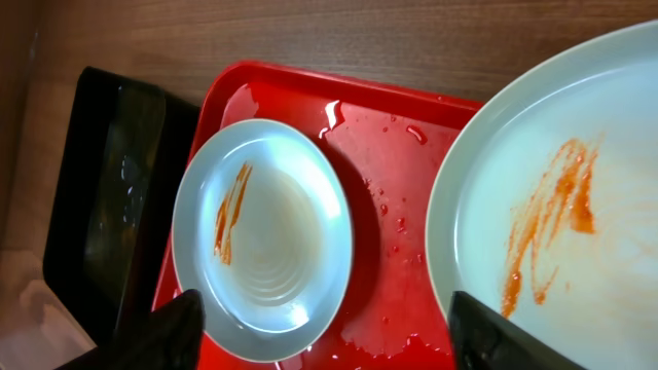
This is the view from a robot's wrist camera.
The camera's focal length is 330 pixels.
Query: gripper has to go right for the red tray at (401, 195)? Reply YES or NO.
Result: YES.
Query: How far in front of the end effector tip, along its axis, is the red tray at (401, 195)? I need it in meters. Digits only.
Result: 0.122
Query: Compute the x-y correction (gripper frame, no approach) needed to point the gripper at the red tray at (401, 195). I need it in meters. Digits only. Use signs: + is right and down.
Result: [0.048, 0.026]
